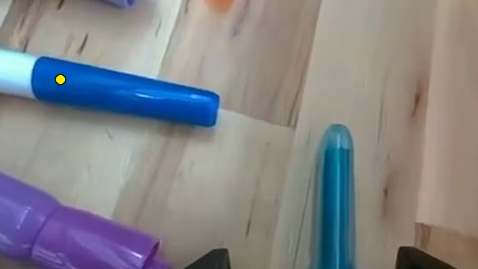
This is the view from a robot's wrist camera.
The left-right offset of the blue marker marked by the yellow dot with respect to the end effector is 6.2 cm to the left.
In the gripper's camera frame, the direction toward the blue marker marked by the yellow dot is up.
